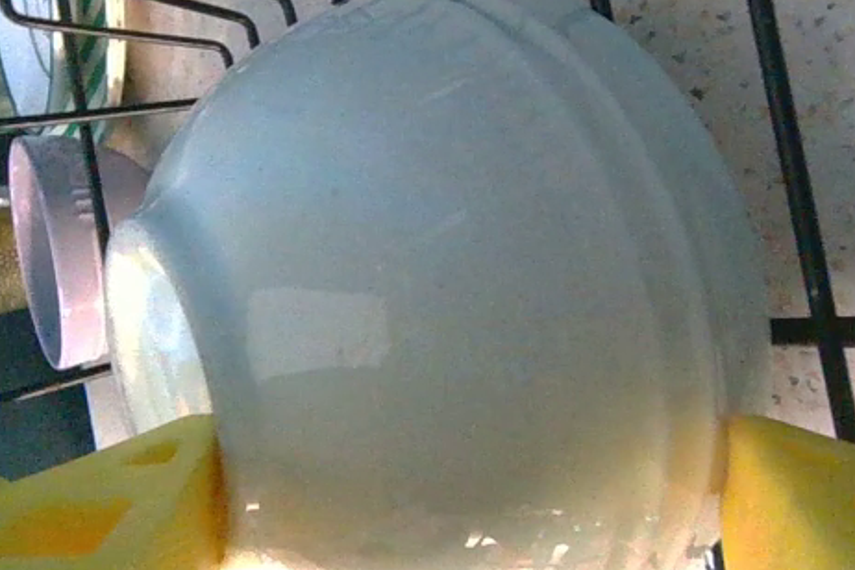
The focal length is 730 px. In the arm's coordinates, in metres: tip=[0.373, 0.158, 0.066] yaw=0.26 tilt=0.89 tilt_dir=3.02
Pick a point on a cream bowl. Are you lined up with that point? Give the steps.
Cream bowl: pixel (452, 330)
Going straight down, the gripper lands at: (485, 459)
Gap right in the picture ≈ 0.008 m, ignoring height (the point only appears left of the landing spot because of the viewpoint)
Gap up in the picture ≈ 0.022 m
Picture right, in the arm's axes = (cos(yaw), sin(yaw)) = (cos(0.26), sin(0.26)) = (0.966, 0.257)
Picture up, in the arm's axes = (-sin(yaw), cos(yaw)) = (-0.257, 0.966)
Move = gap right × picture right + gap up × picture up = 0.008 × (0.966, 0.257) + 0.022 × (-0.257, 0.966) = (0.002, 0.023) m
Goal = tip + move = (0.373, 0.158) + (0.002, 0.023) = (0.375, 0.181) m
Distance to move = √(0.002² + 0.023²) = 0.023 m
Lined up (within 0.02 m)? 0.023 ≥ 0.02, so no
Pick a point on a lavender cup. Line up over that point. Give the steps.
Lavender cup: pixel (54, 241)
Going straight down, the gripper lands at: (485, 459)
Gap right in the picture ≈ -0.282 m
Gap up in the picture ≈ -0.020 m, ignoring height (the point only appears above the landing spot because of the viewpoint)
Picture right, in the arm's axes = (cos(yaw), sin(yaw)) = (cos(0.26), sin(0.26)) = (0.966, 0.257)
Picture up, in the arm's axes = (-sin(yaw), cos(yaw)) = (-0.257, 0.966)
Move = gap right × picture right + gap up × picture up = -0.282 × (0.966, 0.257) + (-0.020) × (-0.257, 0.966) = (-0.267, -0.092) m
Goal = tip + move = (0.373, 0.158) + (-0.267, -0.092) = (0.106, 0.066) m
Distance to move = √((-0.267)² + (-0.092)²) = 0.282 m
Lined up before moving (within 0.02 m)? 0.282 ≥ 0.02, so no
